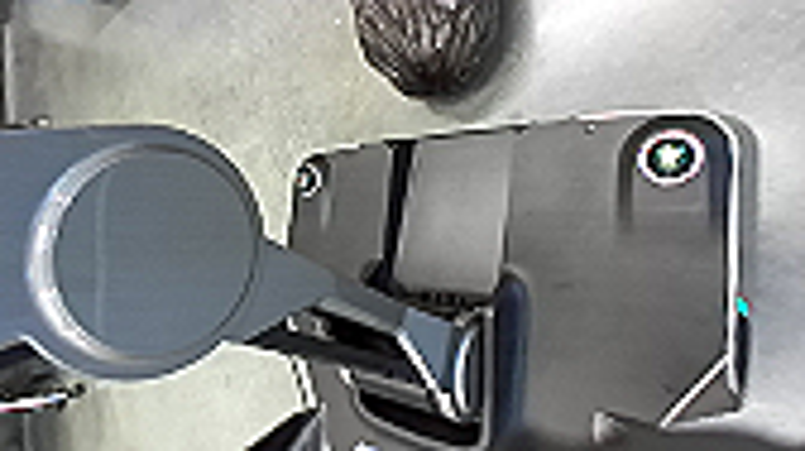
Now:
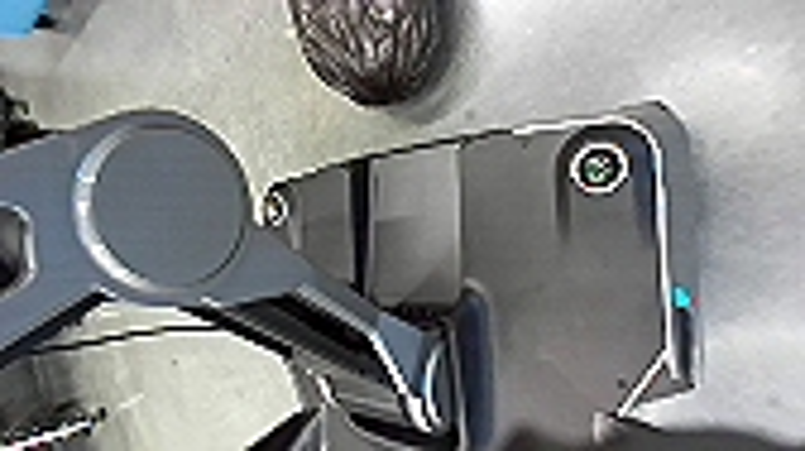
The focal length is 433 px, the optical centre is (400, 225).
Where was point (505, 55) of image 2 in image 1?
[559, 60]
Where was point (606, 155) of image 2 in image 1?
[680, 145]
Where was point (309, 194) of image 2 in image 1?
[346, 168]
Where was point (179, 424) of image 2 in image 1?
[158, 409]
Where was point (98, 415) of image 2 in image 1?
[74, 390]
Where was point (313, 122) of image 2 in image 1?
[350, 110]
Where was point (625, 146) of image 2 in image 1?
[701, 136]
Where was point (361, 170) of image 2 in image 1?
[404, 150]
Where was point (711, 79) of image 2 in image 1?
[775, 101]
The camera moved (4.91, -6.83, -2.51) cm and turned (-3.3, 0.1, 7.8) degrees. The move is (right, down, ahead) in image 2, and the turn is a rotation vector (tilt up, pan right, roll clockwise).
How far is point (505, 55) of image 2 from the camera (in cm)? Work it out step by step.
Match in image 1: (559, 60)
Lens distortion: small
Corrected for the turn = (559, 60) rotated by (3.3, -0.1, -7.8) degrees = (536, 10)
Shift in y = 10 - 55 = -45 px
Pixels from centre = 10 - 225 = -215 px
Depth = (focal length · move down - pixels from centre · move ahead) / shift = (433 · (-6.83) - (-215) · (-2.51)) / (-45) = (-2957.39 - 539.65) / (-45) = -3497.04 / (-45) = 77.7 cm
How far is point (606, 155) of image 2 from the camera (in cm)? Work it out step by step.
Match in image 1: (680, 145)
Lens distortion: small
Corrected for the turn = (680, 145) rotated by (3.3, -0.1, -7.8) degrees = (668, 81)
Shift in y = 81 - 155 = -74 px
Pixels from centre = 81 - 225 = -144 px
Depth = (focal length · move down - pixels from centre · move ahead) / shift = (433 · (-6.83) - (-144) · (-2.51)) / (-74) = (-2957.39 - 361.44) / (-74) = -3318.83 / (-74) = 44.8 cm
